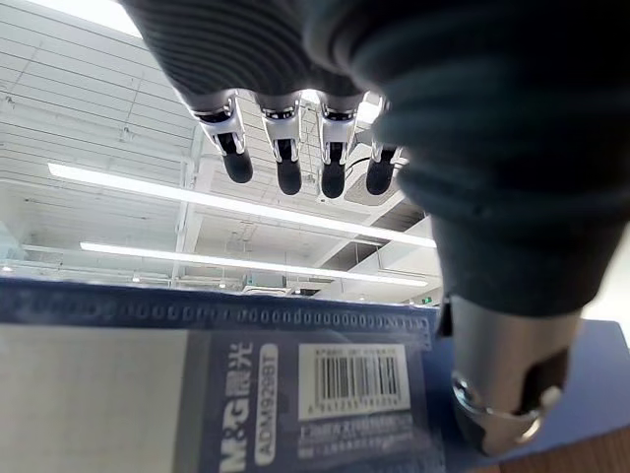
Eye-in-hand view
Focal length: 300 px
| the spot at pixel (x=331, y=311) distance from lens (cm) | 9 |
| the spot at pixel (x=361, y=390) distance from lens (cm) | 8 |
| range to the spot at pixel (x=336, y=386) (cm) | 8 |
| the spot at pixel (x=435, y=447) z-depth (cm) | 7 |
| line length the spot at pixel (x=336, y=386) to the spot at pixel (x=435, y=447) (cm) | 3 |
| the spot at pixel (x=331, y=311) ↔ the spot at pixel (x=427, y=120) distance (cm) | 6 |
